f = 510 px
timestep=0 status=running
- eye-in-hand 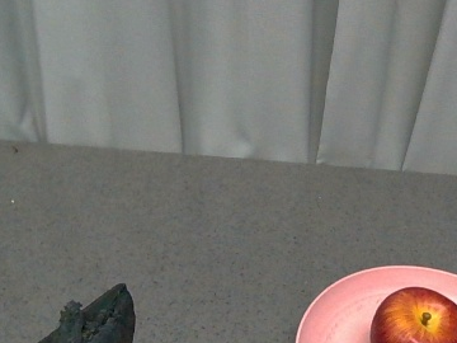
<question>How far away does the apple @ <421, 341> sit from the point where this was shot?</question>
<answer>Relative to the camera, the apple @ <421, 341> sits at a depth of 35.5 centimeters.</answer>
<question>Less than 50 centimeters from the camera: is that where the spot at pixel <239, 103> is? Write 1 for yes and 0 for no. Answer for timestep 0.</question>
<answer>0</answer>
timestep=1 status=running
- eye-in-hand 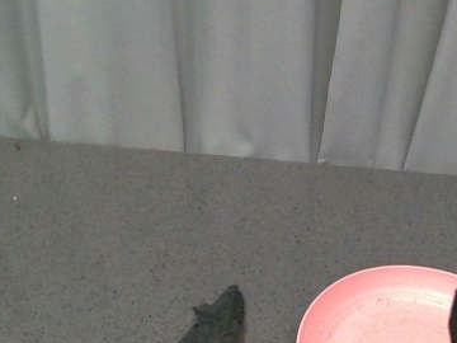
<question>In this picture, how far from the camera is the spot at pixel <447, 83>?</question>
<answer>Seen from the camera, the spot at pixel <447, 83> lies at a depth of 64.8 centimeters.</answer>
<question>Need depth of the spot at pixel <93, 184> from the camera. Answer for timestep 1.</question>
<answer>The distance from the camera to the spot at pixel <93, 184> is 70.6 centimeters.</answer>
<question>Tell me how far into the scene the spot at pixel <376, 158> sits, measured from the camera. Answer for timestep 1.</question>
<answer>The depth of the spot at pixel <376, 158> is 73.8 centimeters.</answer>
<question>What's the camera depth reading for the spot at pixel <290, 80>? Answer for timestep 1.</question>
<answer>The camera depth at the spot at pixel <290, 80> is 70.4 centimeters.</answer>
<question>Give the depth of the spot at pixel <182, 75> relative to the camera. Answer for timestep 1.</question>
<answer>Looking through the camera, the spot at pixel <182, 75> is about 74.1 centimeters away.</answer>
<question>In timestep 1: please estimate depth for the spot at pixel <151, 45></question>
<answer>Looking through the camera, the spot at pixel <151, 45> is about 72.0 centimeters away.</answer>
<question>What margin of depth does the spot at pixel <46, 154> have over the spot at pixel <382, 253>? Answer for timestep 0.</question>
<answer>From the camera, the spot at pixel <46, 154> is more distant than the spot at pixel <382, 253> by 23.4 centimeters.</answer>
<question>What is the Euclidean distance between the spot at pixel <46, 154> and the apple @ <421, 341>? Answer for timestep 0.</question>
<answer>The segment joining the spot at pixel <46, 154> and the apple @ <421, 341> has a length of 61.9 centimeters.</answer>
